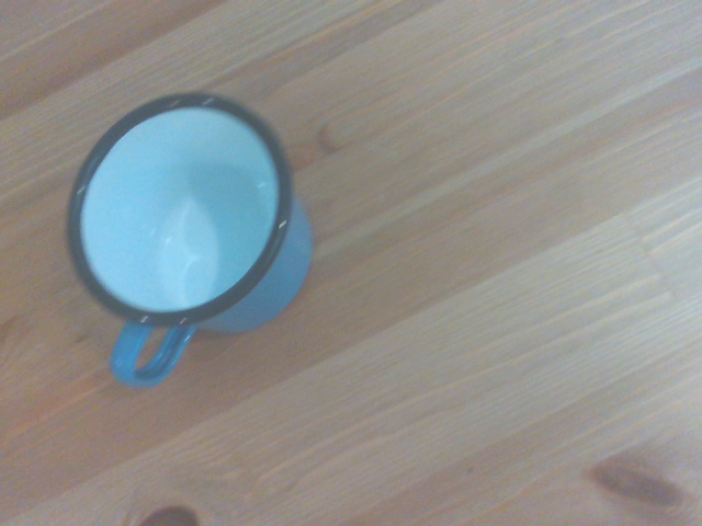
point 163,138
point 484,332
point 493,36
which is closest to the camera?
point 163,138

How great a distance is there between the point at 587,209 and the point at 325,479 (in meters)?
0.177

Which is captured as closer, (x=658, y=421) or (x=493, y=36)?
(x=658, y=421)

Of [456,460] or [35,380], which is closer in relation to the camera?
[456,460]

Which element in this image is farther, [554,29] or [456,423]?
[554,29]

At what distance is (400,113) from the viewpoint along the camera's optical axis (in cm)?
33.9

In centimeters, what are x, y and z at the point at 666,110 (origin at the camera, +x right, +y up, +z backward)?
(15.3, 7.7, -32.1)

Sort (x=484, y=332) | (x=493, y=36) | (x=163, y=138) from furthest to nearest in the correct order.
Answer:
(x=493, y=36)
(x=484, y=332)
(x=163, y=138)

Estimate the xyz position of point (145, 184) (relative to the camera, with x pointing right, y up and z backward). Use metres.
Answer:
(-0.091, 0.039, -0.299)

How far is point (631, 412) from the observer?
29.6 cm

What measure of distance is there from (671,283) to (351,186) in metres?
0.156

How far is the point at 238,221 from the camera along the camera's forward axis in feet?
1.071

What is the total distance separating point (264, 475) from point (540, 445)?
0.127m

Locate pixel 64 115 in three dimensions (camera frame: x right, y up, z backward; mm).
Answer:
(-155, 85, -365)

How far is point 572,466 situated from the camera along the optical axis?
29.5 centimetres

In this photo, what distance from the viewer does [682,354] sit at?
29.8 cm

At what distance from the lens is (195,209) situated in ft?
1.070

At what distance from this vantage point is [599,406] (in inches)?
11.74

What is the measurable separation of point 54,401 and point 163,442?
0.061 metres

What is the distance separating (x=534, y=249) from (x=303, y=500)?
16.0cm

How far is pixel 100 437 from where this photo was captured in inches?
12.86

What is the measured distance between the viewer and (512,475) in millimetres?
297

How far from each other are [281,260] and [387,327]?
0.246ft
